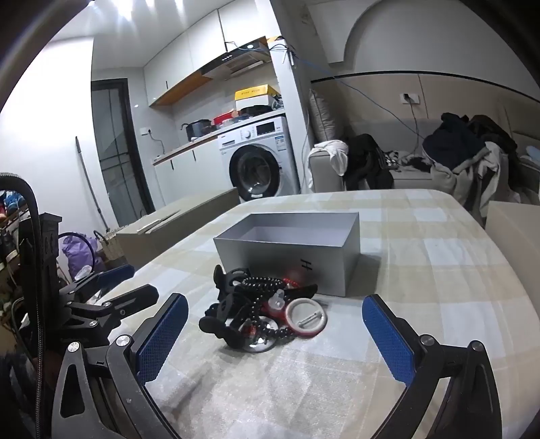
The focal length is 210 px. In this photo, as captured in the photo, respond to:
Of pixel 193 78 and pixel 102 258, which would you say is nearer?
pixel 102 258

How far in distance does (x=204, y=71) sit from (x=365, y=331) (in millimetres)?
2334

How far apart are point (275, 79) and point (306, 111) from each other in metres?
0.79

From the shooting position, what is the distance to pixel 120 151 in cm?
186.8

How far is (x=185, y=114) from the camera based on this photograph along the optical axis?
2375 millimetres

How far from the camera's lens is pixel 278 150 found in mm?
1463

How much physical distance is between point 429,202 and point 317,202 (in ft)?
1.01

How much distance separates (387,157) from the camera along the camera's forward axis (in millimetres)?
1235

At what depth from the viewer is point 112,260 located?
3.275 feet

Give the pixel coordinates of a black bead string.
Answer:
(260, 283)

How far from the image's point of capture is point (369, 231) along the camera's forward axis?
34.2 cm

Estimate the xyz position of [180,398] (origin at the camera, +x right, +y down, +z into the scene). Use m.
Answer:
(-0.083, 0.157, 0.121)

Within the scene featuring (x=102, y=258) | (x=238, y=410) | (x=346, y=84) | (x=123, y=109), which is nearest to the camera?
(x=238, y=410)

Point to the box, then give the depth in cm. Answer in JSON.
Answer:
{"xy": [287, 253], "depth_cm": 22.9}

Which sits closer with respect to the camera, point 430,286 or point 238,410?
point 238,410

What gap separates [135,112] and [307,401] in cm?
290.9

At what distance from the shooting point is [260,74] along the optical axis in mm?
1806

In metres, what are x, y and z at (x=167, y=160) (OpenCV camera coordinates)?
(-1.180, -0.696, 2.135)

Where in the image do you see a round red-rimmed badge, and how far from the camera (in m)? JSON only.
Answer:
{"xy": [305, 319], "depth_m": 0.184}

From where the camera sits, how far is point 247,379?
0.458 feet
